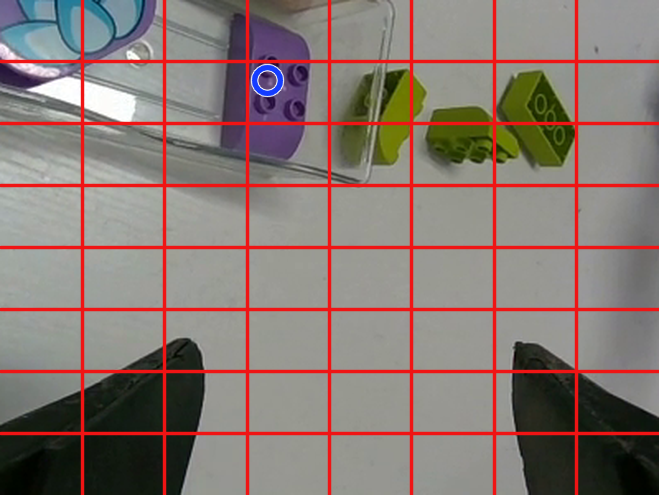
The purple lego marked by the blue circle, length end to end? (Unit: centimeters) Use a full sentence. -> The estimated length of the purple lego marked by the blue circle is 5.9 centimeters.
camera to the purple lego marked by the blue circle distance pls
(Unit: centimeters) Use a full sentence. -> Relative to the camera, the purple lego marked by the blue circle sits at a depth of 28.6 centimeters.
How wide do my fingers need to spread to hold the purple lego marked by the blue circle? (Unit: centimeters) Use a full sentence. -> The real width of the purple lego marked by the blue circle is roughly 3.6 centimeters.
